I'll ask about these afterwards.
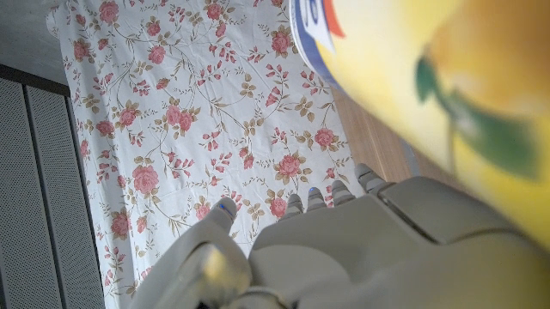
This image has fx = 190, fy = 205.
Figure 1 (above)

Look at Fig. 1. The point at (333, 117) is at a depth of 520 mm.
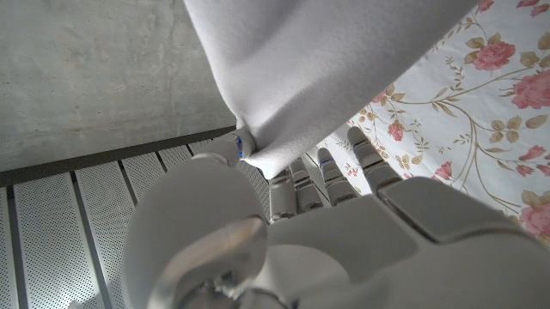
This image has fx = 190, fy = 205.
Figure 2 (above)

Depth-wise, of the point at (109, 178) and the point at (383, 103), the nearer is the point at (383, 103).
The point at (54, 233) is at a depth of 810 mm.
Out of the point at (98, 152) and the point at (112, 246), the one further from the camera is the point at (98, 152).
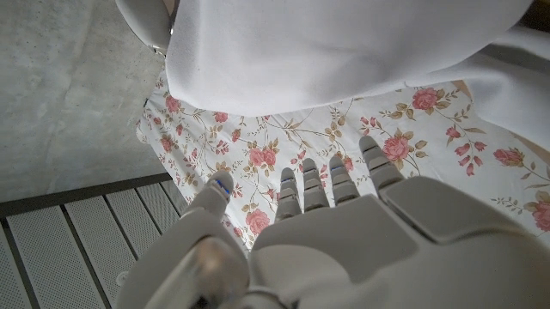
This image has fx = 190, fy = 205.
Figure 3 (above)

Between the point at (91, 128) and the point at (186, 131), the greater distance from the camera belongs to the point at (91, 128).
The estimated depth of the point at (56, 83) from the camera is 749 mm.
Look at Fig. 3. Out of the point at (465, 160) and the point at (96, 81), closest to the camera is the point at (465, 160).
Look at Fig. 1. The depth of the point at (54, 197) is 1089 mm.
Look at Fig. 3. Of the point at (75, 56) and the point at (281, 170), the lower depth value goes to the point at (281, 170).
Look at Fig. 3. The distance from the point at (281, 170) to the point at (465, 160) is 437 mm.
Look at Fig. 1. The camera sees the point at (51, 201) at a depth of 1074 mm.
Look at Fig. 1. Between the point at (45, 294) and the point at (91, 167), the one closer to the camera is the point at (91, 167).
